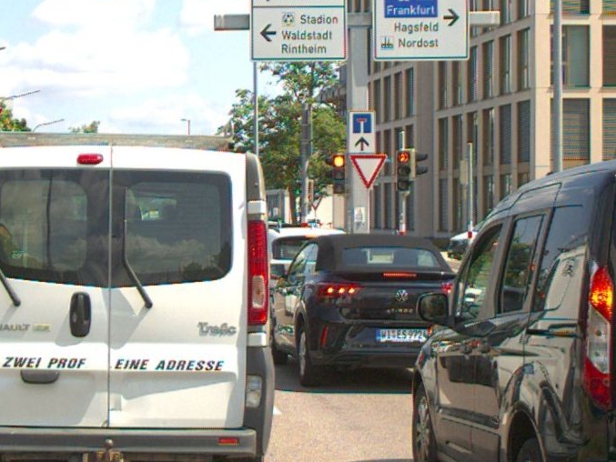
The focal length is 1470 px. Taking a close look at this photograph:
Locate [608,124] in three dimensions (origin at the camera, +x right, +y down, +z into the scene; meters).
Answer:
(15.02, -5.15, 76.68)

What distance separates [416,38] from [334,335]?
1865 centimetres

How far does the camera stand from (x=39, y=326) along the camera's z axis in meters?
7.91

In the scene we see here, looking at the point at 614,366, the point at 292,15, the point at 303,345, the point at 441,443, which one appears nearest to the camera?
the point at 614,366

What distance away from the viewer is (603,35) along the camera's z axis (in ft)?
251

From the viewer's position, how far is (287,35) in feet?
105

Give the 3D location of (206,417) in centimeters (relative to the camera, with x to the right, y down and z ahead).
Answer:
(-56, 98, 803)

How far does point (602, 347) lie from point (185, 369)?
2.58 metres

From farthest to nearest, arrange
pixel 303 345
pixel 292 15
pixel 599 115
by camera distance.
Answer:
pixel 599 115 → pixel 292 15 → pixel 303 345

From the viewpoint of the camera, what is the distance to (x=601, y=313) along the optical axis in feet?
20.7

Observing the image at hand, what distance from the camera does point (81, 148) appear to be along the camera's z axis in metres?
8.03

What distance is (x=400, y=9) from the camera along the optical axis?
1271 inches

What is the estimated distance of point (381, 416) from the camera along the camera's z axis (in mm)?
12579

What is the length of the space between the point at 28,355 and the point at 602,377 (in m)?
3.19

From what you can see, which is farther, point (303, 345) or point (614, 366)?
point (303, 345)

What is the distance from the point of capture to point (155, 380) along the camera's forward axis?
26.1ft

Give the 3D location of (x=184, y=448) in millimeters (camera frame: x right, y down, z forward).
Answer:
(-662, 1111, 7830)

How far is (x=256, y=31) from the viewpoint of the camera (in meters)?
31.7

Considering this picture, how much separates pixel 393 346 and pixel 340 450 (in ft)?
13.2

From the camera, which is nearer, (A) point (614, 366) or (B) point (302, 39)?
(A) point (614, 366)

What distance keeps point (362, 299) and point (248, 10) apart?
1771 centimetres

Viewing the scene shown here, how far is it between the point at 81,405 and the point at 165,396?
0.48 meters

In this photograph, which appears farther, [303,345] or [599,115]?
[599,115]
